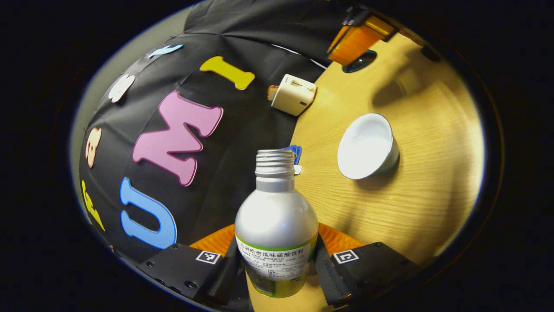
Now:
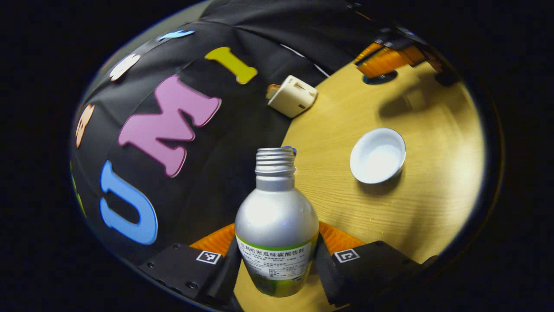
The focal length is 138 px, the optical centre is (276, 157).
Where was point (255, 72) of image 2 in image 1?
[252, 76]
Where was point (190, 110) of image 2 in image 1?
[195, 122]
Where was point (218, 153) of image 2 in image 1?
[228, 160]
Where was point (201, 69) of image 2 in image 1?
[199, 81]
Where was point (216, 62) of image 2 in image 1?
[212, 72]
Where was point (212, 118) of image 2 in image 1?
[217, 127]
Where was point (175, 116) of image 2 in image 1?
[181, 130]
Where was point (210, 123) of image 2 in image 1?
[216, 132]
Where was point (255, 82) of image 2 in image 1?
[254, 85]
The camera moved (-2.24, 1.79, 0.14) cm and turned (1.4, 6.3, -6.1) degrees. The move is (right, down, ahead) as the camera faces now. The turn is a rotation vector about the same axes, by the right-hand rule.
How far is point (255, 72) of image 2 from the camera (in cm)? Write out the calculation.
In image 1: (252, 76)
Lens distortion: too large to triangulate
Depth ~ 49.0 cm
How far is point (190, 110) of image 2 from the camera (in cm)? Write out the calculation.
In image 1: (195, 122)
Lens distortion: too large to triangulate
Depth ~ 38.5 cm
